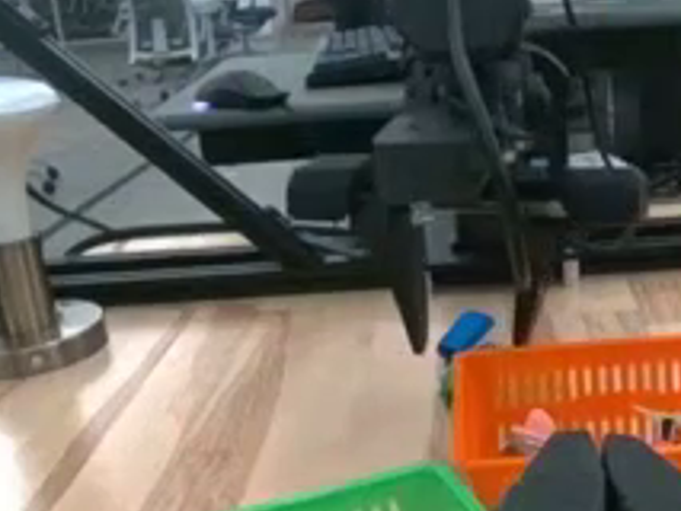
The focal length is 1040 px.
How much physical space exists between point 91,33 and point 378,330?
3899mm

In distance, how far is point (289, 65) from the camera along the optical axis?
4.514 feet

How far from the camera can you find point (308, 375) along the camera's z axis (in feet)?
2.059

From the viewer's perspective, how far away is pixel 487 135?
452 mm

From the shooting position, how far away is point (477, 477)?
1.247 ft

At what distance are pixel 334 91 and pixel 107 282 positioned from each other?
0.483 metres

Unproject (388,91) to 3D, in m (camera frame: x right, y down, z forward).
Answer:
(0.058, -0.184, 1.177)

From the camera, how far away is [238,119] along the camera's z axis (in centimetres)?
116.1

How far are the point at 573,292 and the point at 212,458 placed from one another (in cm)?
29.8

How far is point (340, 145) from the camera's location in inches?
45.46

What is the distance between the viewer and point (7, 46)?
2.428 feet

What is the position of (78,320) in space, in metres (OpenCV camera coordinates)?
(-0.171, 0.045, 0.723)

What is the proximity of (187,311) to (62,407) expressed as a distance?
0.514 ft

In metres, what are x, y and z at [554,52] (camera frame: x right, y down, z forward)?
(0.240, -0.226, 1.142)

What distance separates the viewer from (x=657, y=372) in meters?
0.471

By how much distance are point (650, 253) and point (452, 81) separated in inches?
12.80

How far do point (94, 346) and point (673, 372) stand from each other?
1.296 feet

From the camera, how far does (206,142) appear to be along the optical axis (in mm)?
1176

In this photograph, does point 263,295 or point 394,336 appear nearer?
point 394,336
